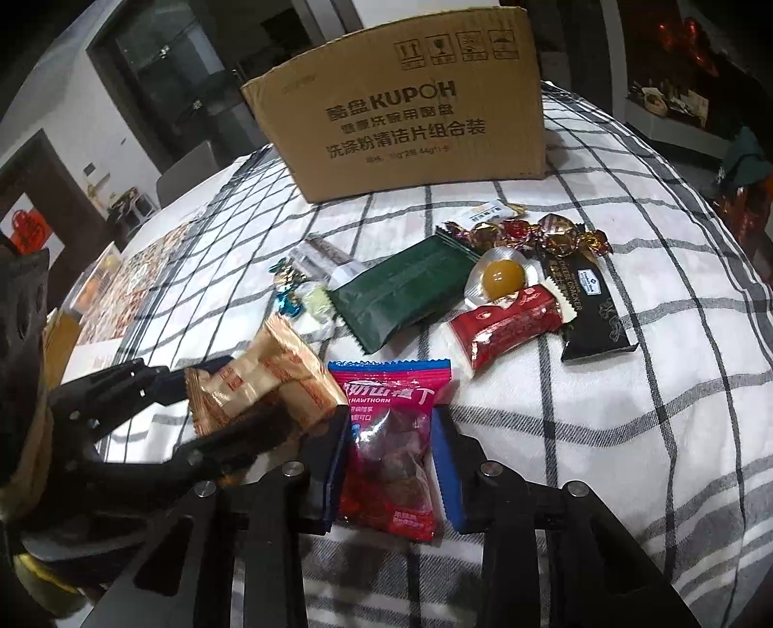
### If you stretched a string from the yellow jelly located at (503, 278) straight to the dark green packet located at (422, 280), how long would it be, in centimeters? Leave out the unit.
4.3

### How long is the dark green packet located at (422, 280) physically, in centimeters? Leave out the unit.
8.2

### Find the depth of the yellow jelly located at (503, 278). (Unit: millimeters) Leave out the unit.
145

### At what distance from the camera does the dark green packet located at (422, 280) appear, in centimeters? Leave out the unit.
15.9

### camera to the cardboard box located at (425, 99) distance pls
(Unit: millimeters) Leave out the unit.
165

